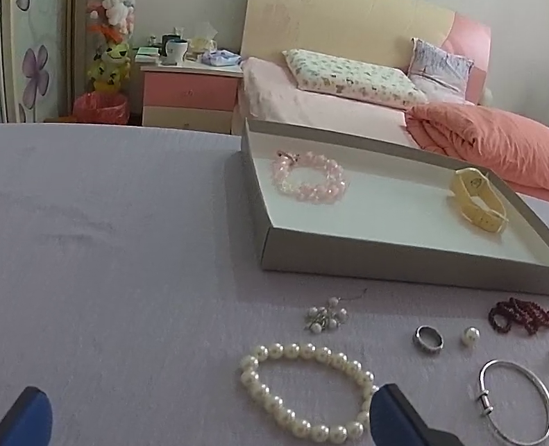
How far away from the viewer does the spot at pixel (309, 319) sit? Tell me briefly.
The estimated depth of the spot at pixel (309, 319) from the camera is 0.263m.
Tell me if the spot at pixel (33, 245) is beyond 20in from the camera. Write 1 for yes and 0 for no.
0
